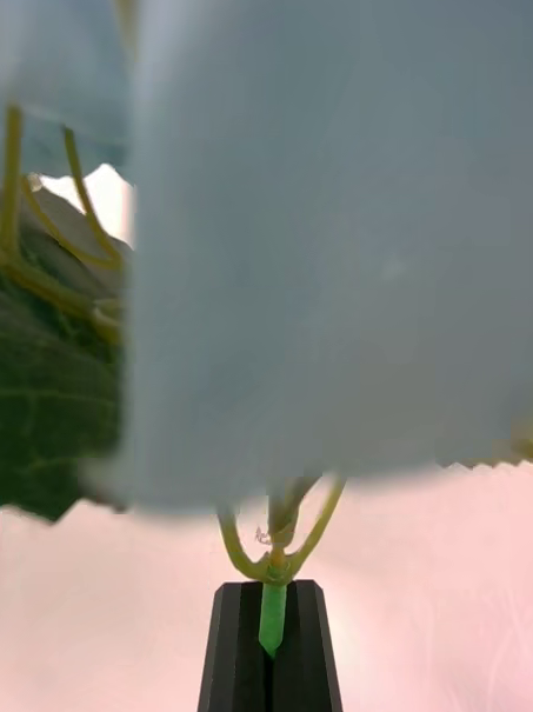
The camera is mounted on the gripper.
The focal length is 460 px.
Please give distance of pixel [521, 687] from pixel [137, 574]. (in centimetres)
17.3 centimeters

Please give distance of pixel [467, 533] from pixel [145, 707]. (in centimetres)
18.1 centimeters

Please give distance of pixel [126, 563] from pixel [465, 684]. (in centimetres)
16.0 centimeters

